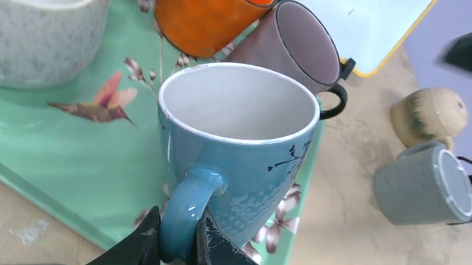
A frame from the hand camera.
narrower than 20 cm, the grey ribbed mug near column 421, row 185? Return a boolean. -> true
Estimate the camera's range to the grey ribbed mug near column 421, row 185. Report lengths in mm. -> 386
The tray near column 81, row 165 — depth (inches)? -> 8.5
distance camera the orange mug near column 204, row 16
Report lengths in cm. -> 26.0
